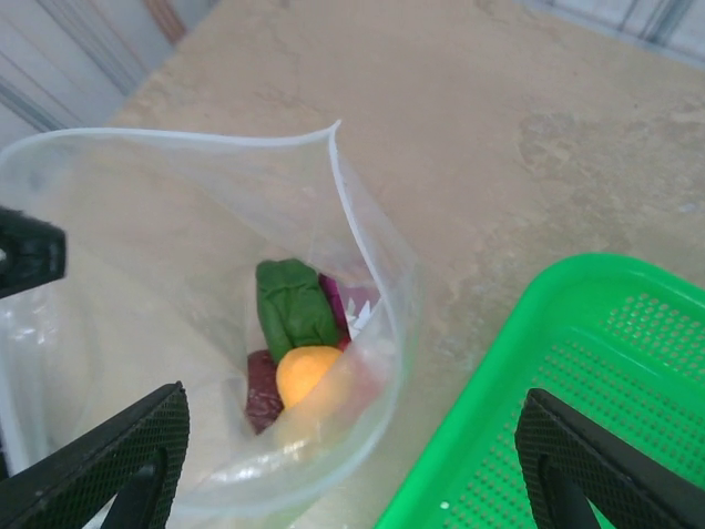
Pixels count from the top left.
**Please report the distance between the lens and point 173,346. Tell me briefly.**
Approximately 45.0 cm.

**What depth does the camera see point 202,62 at? Answer in a sentence.**
The camera is 57.3 cm from point 202,62.

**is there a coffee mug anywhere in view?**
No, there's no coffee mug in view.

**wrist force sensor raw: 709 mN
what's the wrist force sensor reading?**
The wrist force sensor reads 709 mN.

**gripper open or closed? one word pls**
Open

**So how far away from us is the toy food seen at 306,374 in this picture? Answer in a sentence.**
It's roughly 35.0 cm from the lens.

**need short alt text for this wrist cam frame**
A clear bag holding colorful items sits beside a green perforated basket on a stone-look surface, with black gripper fingers in the foreground.

